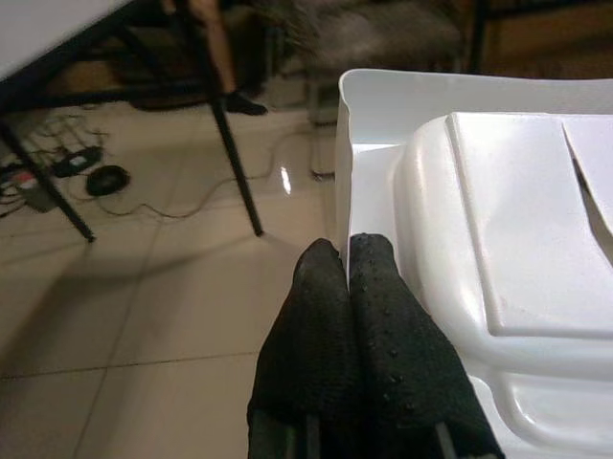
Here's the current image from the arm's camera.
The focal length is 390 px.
distance camera to the spot at pixel (76, 431) (centimetres) ... 91.5
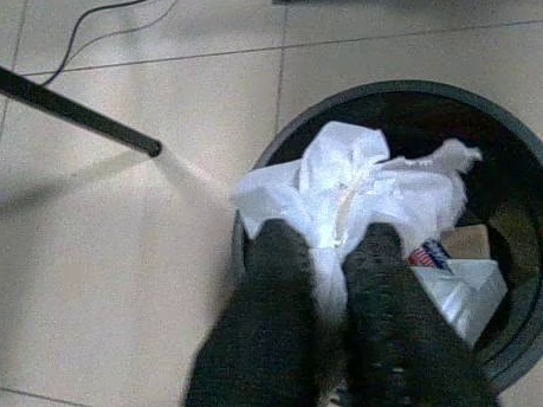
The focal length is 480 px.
distance camera to the spot at pixel (15, 180) (centimetres) ... 91.2
